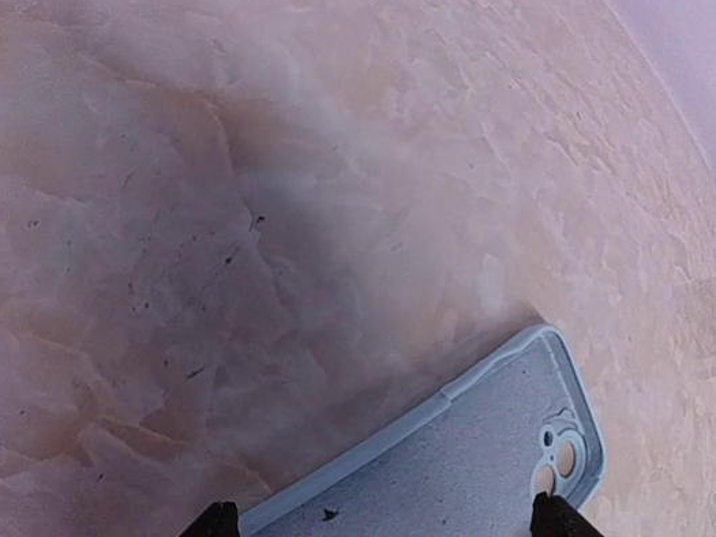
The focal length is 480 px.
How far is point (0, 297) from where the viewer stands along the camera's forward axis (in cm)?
9.5

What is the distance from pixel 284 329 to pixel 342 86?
3.55 inches

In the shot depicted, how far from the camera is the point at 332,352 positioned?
13.8 cm

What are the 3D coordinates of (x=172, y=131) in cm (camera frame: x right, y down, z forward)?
(-5.4, -4.0, 12.9)

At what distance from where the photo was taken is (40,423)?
0.093 m

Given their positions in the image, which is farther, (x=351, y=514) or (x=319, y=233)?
(x=319, y=233)

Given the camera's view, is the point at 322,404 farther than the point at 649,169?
No

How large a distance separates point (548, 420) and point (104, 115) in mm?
188

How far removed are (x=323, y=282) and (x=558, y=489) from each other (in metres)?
0.126

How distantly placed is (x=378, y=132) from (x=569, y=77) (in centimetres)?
17.3

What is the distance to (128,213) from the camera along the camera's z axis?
11.7 centimetres

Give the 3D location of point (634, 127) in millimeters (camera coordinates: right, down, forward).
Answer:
(202, -106, 303)

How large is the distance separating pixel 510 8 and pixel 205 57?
19.9 cm

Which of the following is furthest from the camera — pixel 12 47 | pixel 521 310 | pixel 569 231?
pixel 569 231

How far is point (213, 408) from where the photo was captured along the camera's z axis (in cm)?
11.6

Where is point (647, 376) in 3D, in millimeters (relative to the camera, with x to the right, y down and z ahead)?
(160, 59, 229)

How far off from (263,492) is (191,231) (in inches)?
2.86

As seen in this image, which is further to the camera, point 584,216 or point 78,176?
point 584,216

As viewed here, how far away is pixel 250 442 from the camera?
0.119 meters

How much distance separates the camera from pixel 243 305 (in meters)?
0.128

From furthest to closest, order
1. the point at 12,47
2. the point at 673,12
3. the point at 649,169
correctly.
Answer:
the point at 673,12
the point at 649,169
the point at 12,47

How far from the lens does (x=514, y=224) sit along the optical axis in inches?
7.70

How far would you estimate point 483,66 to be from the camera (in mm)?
216
